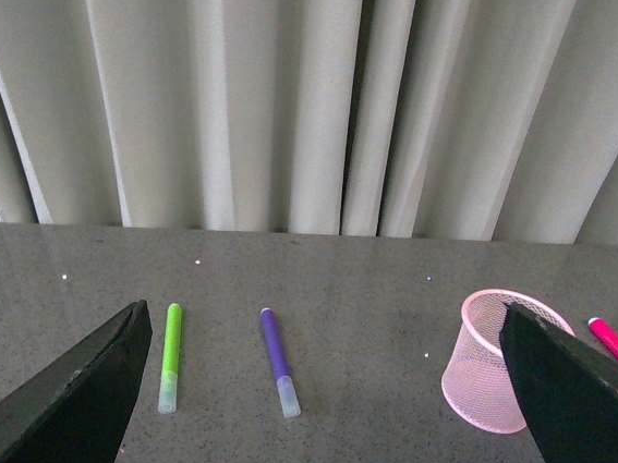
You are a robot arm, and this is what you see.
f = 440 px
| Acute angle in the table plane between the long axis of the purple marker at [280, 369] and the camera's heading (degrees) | 19 |
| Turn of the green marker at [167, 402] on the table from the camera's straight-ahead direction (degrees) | 14 |
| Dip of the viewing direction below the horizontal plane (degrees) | 31 |
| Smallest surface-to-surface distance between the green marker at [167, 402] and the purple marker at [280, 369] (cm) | 8.8 |
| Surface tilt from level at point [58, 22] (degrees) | 85 |
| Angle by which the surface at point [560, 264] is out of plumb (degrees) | 90 |
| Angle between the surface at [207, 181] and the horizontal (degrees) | 87 |
